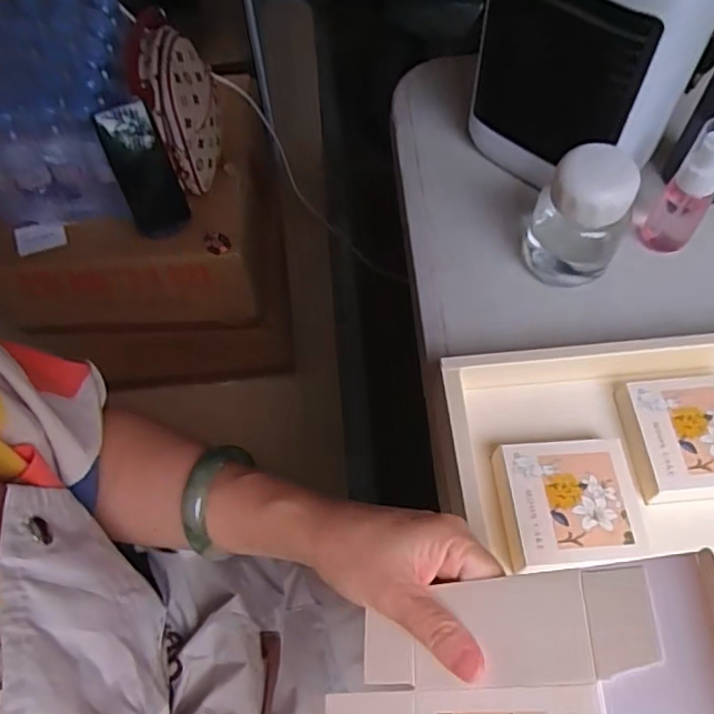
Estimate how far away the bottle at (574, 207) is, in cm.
51.7
